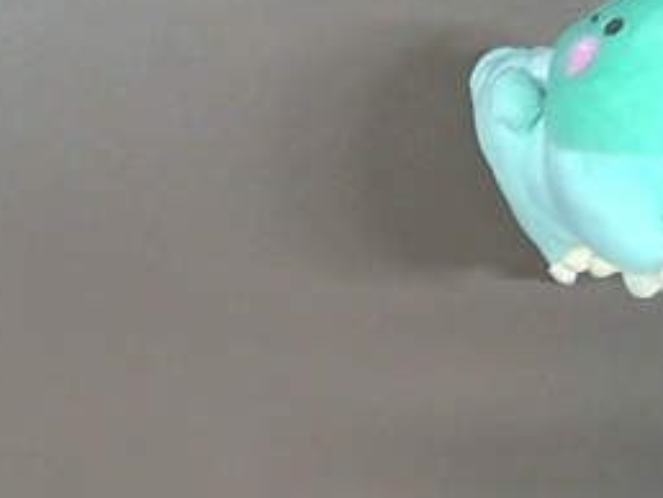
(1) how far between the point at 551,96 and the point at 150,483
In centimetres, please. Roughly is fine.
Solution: 32 centimetres
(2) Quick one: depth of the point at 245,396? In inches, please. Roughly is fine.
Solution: 23 inches
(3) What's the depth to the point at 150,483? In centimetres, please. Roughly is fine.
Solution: 59 centimetres
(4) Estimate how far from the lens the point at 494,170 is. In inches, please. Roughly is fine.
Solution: 21 inches
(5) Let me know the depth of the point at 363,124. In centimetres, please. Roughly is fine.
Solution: 56 centimetres
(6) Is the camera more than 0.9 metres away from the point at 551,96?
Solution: no
